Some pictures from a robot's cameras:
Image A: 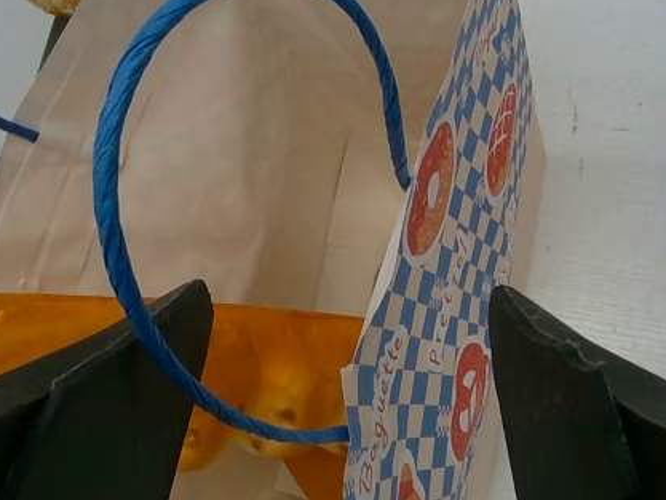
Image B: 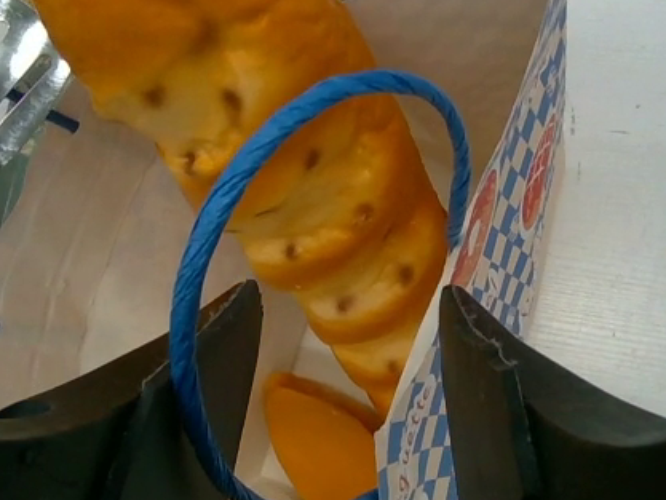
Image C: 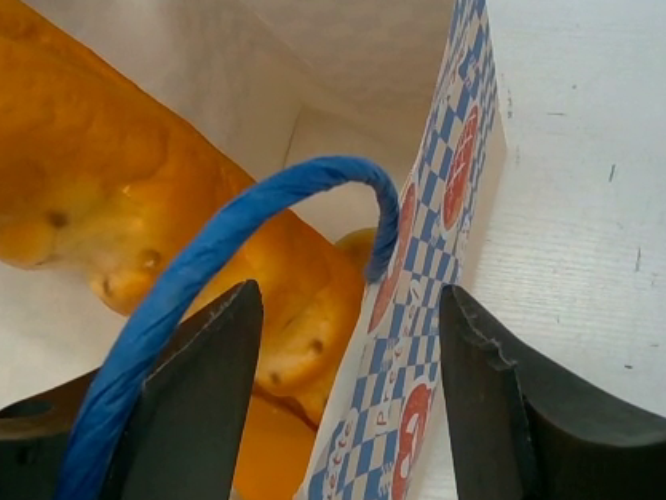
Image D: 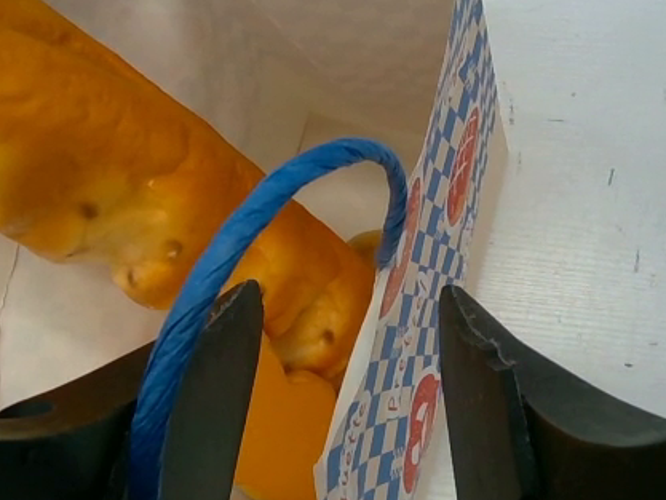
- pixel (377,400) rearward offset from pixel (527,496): 6.4 inches
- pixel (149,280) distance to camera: 9.4 inches
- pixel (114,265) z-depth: 9.5 inches
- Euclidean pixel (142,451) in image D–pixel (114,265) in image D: 6.9 inches
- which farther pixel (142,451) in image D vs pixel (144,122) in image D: Pixel (144,122) in image D
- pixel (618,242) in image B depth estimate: 16.1 inches
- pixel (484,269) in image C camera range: 16.3 inches
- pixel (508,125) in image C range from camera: 16.6 inches
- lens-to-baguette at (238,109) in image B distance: 6.6 inches
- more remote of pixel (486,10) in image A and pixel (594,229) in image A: Pixel (594,229) in image A
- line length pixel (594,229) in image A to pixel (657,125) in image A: 3.4 inches
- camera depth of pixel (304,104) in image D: 15.9 inches
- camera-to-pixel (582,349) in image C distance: 15.5 inches
